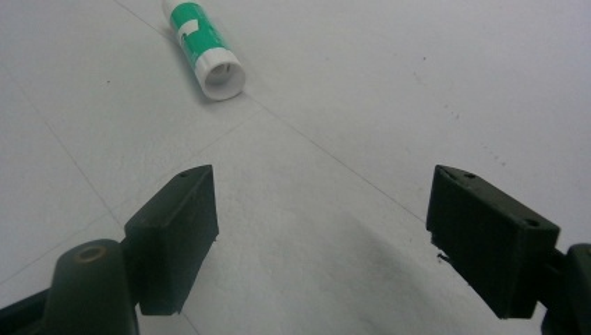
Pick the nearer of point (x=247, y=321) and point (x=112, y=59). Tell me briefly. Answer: Depth-wise, of point (x=247, y=321) and point (x=112, y=59), the nearer is point (x=247, y=321).
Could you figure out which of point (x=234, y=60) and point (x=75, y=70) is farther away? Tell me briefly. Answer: Comparing how far point (x=234, y=60) and point (x=75, y=70) are from the camera, the farther is point (x=75, y=70).
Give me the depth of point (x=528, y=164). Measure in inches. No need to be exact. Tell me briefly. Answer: From the viewpoint of this photo, point (x=528, y=164) is 6 inches away.
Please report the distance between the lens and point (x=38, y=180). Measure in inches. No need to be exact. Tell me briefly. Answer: The camera is separated from point (x=38, y=180) by 6 inches.
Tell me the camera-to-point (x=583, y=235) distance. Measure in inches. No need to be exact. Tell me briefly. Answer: The range from the camera to point (x=583, y=235) is 5 inches.
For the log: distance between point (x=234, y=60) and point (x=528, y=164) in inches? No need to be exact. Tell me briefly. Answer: Measured in 3D, the distance from point (x=234, y=60) to point (x=528, y=164) is 6 inches.
